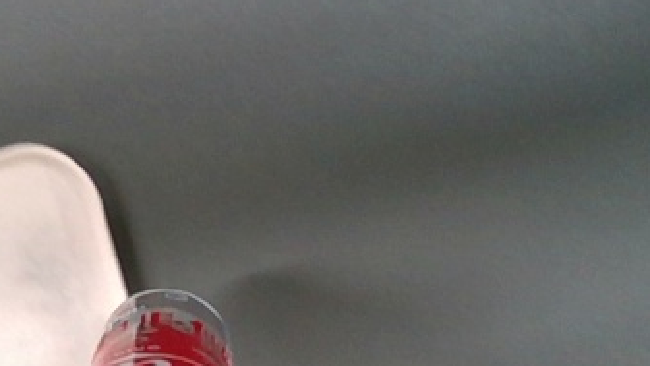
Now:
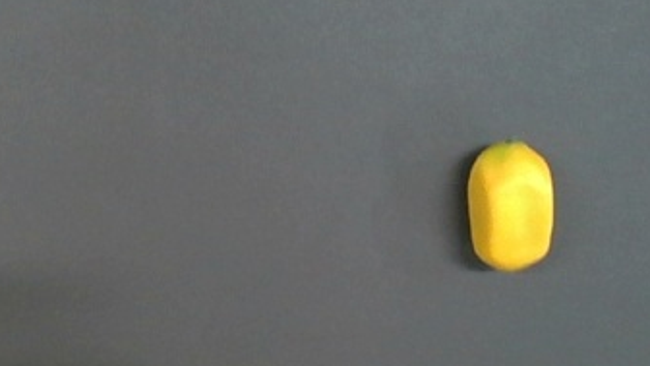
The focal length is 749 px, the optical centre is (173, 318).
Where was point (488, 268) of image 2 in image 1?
out of view
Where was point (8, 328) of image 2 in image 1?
out of view
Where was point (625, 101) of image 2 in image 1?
out of view
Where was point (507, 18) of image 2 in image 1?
out of view
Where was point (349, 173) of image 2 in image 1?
out of view
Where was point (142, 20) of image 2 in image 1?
out of view
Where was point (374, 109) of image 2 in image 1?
out of view
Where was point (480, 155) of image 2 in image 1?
out of view
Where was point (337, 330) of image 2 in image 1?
out of view
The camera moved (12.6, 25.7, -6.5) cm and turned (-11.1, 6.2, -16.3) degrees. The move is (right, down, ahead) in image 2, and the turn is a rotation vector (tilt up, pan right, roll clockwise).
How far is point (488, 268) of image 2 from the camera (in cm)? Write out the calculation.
Match in image 1: out of view, so can't triangulate
Depth by eye ≈ 50.9 cm
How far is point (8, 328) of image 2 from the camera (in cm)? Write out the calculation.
Match in image 1: out of view, so can't triangulate
Depth by eye ≈ 53.4 cm
